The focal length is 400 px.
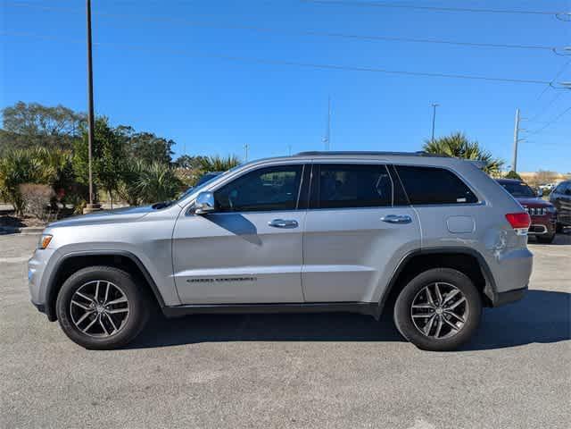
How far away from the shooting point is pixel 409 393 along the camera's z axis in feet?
9.88

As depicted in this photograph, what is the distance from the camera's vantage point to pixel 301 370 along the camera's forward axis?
3.37 meters

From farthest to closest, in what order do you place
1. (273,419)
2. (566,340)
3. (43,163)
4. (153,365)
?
(43,163), (566,340), (153,365), (273,419)

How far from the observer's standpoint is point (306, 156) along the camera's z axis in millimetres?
3914

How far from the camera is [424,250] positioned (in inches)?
144

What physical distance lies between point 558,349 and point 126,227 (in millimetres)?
4230

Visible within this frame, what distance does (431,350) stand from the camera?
12.3 ft

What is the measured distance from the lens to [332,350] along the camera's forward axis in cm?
377

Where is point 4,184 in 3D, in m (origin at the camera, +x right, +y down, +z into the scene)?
(-9.31, -0.99, 13.32)

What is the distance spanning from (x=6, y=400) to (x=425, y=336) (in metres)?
3.43

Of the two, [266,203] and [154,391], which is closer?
[154,391]

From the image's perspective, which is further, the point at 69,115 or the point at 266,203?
the point at 69,115

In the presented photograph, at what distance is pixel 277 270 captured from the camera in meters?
3.65

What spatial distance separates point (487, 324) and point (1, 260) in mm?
8697

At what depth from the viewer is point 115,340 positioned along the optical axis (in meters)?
3.71

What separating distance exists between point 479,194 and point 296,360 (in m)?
2.29

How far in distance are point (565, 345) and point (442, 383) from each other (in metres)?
1.69

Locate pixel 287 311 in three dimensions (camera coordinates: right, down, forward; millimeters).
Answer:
(21, 908, 3766)

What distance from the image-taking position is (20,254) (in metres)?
8.69

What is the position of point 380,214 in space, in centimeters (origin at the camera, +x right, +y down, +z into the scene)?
(87, 0, 369)

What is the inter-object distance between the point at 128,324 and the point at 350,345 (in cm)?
210

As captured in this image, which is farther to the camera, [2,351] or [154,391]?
[2,351]

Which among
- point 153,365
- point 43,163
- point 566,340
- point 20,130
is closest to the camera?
point 153,365
